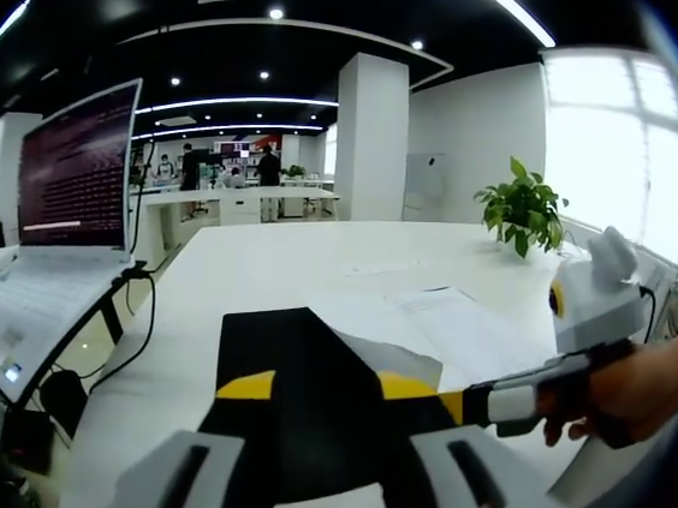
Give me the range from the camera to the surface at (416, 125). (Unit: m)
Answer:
3.649m
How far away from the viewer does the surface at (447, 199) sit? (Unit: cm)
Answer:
319.0cm
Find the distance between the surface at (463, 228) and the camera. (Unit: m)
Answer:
1.300m
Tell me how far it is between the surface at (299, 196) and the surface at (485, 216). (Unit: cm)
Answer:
190.2cm
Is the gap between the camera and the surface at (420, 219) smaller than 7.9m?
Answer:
yes
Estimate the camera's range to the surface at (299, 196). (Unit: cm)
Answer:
248.5cm
